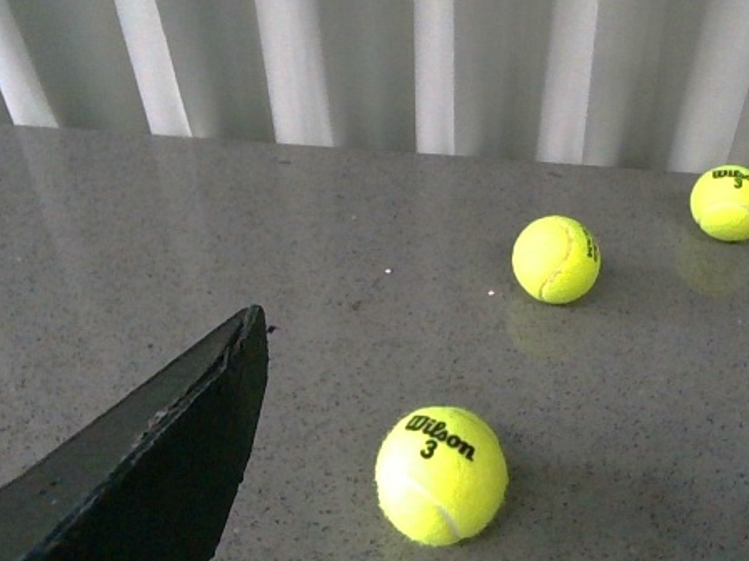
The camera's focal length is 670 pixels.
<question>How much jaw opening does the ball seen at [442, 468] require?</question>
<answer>6.6 centimeters</answer>
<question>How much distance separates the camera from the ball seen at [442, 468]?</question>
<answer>32.5 centimeters</answer>
